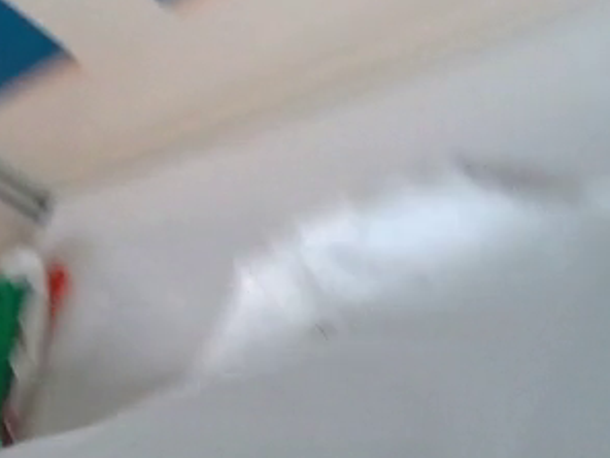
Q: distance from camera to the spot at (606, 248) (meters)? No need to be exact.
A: 0.42 m from the camera.
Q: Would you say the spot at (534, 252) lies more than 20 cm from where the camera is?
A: Yes
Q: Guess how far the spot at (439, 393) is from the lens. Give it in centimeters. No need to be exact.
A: Around 44 cm.
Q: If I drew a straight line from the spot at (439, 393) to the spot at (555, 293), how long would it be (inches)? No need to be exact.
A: Estimated: 3 in.
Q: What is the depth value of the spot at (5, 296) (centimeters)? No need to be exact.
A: Looks like 69 cm.
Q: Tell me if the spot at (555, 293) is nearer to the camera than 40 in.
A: Yes
